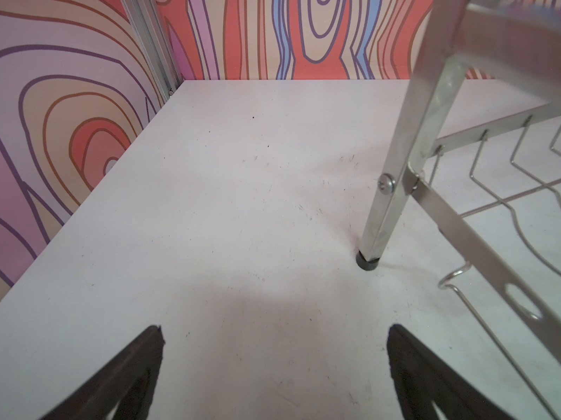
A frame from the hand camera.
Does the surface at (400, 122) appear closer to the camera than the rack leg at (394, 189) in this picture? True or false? True.
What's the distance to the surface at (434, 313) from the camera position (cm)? 16.0cm.
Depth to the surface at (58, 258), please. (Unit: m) 0.205m.
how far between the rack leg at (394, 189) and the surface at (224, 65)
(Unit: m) 0.405m.
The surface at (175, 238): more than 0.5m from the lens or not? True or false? False.
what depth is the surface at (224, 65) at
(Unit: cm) 41.3cm.
